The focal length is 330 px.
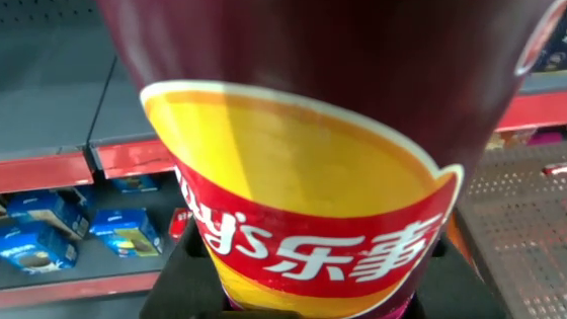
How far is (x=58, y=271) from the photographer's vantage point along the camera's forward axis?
74.6 centimetres

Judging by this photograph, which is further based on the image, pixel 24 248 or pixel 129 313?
pixel 129 313

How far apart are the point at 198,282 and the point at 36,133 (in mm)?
436

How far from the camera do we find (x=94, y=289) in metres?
0.751

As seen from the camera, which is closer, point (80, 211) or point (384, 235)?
point (384, 235)

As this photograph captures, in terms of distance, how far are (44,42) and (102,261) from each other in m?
0.484

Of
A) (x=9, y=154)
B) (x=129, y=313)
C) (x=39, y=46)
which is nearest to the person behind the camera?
(x=9, y=154)

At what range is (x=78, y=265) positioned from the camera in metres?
0.751

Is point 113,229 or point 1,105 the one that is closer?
point 1,105

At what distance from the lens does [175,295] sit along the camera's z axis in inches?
3.02

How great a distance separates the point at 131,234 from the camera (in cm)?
65.8

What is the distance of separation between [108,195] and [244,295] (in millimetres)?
890

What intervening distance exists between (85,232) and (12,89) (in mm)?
438

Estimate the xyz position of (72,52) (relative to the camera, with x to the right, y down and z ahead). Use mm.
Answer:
(-322, -164, 501)

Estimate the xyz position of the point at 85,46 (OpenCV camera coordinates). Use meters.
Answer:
(-0.304, -0.175, 0.506)

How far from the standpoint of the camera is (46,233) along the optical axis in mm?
682

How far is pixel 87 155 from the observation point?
0.390 metres

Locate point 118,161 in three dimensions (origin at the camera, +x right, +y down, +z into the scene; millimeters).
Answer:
(-197, 3, 392)

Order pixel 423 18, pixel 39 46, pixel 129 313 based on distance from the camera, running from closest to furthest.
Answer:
pixel 423 18 < pixel 39 46 < pixel 129 313

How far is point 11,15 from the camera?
536 mm

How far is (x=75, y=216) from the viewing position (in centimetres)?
76.4

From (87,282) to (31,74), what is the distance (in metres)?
0.486

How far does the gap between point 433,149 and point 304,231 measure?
2.3 centimetres
